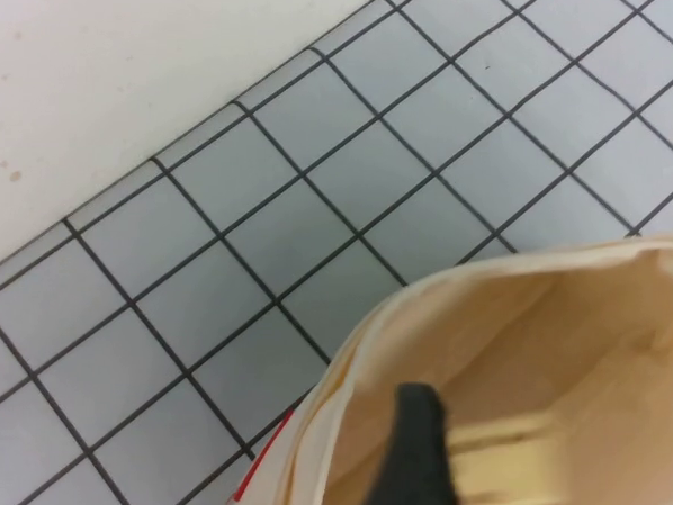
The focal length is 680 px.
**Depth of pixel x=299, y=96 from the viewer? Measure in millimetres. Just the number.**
377

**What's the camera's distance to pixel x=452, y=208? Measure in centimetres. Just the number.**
36

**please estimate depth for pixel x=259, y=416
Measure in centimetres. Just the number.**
31

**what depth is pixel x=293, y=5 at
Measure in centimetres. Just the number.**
33

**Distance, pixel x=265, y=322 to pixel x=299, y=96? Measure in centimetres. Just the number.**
13

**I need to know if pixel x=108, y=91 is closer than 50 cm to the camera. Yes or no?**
yes

